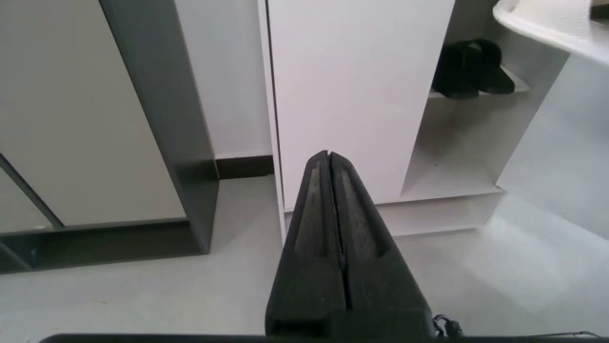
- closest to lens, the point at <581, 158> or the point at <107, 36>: The point at <107, 36>
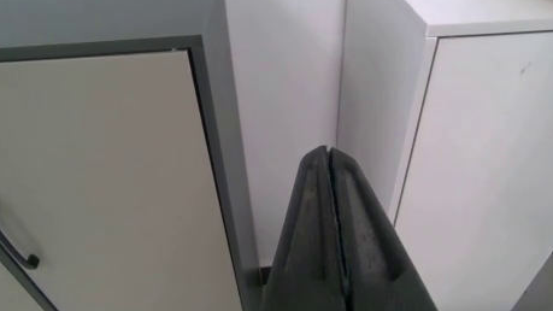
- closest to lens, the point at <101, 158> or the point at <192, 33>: The point at <192, 33>
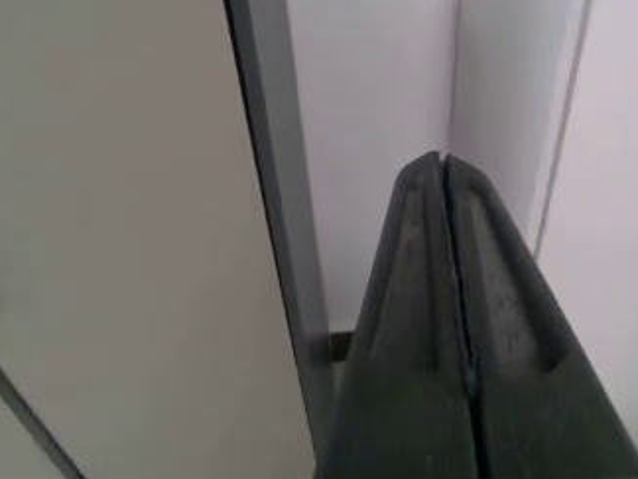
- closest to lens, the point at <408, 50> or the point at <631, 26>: The point at <631, 26>
